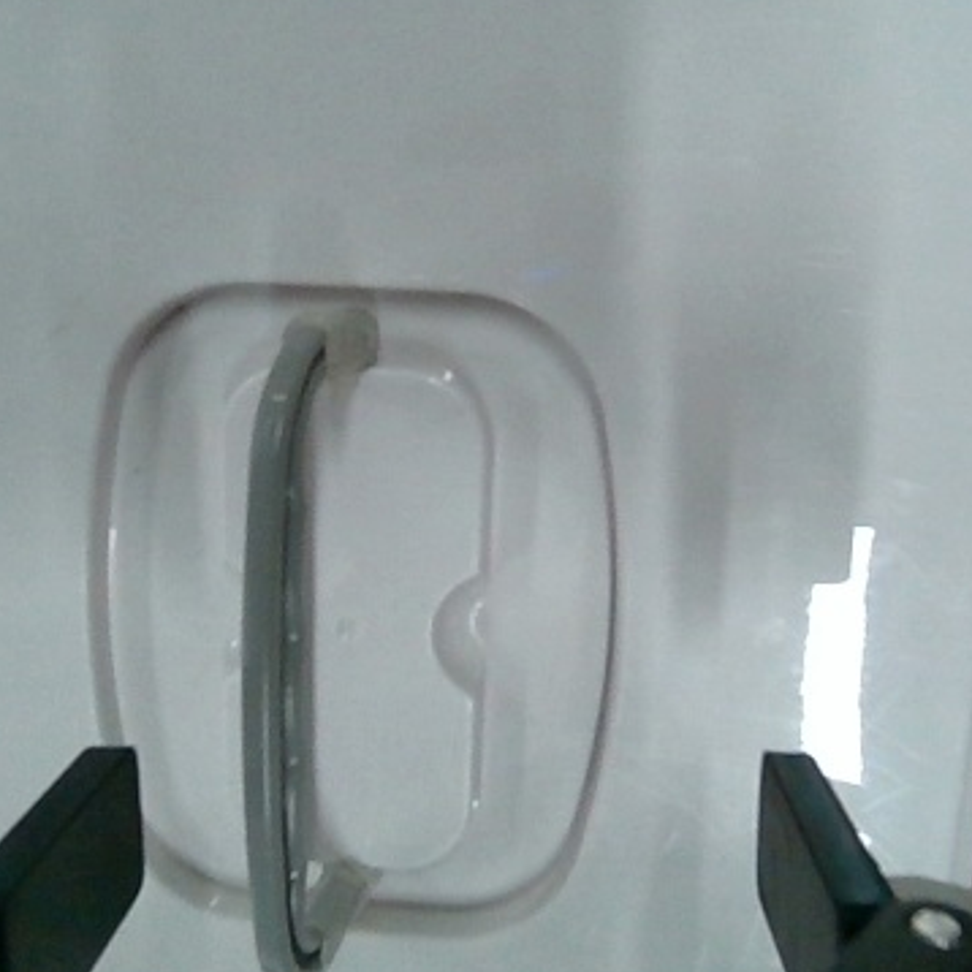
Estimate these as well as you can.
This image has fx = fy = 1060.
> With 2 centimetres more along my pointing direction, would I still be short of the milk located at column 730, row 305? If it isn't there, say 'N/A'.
N/A
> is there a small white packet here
No
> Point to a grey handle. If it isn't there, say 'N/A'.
column 281, row 644
